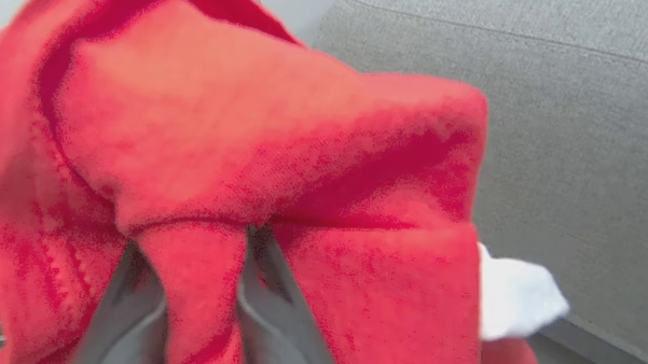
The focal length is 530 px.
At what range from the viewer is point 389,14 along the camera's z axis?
45.8 centimetres

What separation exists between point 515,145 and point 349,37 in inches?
6.69

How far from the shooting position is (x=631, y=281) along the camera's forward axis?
40.7 centimetres

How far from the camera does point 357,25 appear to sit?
47.8 centimetres

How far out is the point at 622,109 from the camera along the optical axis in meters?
0.361

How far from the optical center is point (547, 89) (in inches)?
15.18

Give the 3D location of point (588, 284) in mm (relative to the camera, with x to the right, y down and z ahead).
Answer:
(194, 77, 433)

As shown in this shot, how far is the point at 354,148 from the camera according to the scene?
0.302 ft

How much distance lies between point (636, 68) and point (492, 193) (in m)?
0.130

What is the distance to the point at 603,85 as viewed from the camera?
1.200 ft

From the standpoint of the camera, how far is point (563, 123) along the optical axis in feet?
1.261

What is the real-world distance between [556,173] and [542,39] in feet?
0.304

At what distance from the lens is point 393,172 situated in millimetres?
100

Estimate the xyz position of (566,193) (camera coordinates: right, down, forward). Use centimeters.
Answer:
(16.5, 0.8, 40.3)

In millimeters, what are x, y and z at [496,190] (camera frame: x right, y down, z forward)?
(131, 6, 441)
